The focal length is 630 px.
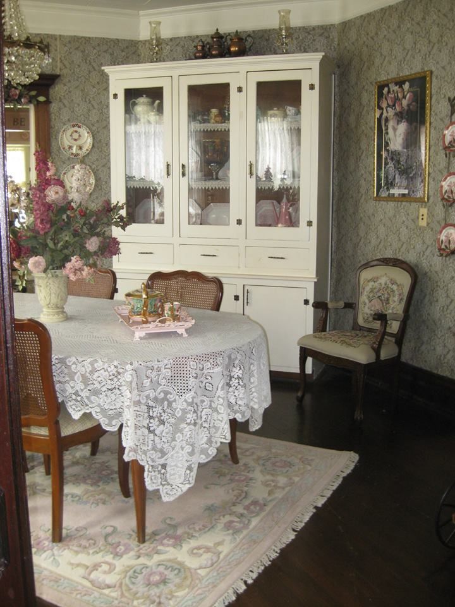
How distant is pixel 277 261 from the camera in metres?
4.35

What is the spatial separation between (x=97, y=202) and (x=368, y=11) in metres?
2.43

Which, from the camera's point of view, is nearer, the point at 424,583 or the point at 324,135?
the point at 424,583

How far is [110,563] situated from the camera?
2270mm

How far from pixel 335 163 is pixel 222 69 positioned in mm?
1056

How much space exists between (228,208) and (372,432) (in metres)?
1.86

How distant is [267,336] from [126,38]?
2.57 meters

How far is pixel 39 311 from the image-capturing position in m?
2.97

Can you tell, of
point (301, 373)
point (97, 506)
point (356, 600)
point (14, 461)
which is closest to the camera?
point (14, 461)

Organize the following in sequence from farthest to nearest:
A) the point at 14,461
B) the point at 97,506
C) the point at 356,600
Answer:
the point at 97,506 > the point at 356,600 > the point at 14,461

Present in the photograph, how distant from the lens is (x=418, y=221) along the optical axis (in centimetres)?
399

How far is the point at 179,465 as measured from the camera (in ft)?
7.59

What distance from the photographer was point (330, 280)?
4.73 meters

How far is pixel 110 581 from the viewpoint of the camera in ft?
7.10

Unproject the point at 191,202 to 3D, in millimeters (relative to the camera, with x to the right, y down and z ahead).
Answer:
(-259, -724, 4516)

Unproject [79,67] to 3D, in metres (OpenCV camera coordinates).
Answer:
(-1.13, -1.81, 4.86)

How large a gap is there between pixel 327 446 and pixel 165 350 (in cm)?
135

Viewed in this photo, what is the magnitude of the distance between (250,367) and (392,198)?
2083 millimetres

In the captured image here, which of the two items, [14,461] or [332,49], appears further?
[332,49]

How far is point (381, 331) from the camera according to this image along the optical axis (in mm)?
3656

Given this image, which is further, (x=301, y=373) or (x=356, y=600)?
(x=301, y=373)

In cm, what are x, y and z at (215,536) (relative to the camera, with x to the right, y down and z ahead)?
(-5, 90, 245)

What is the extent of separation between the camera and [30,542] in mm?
858
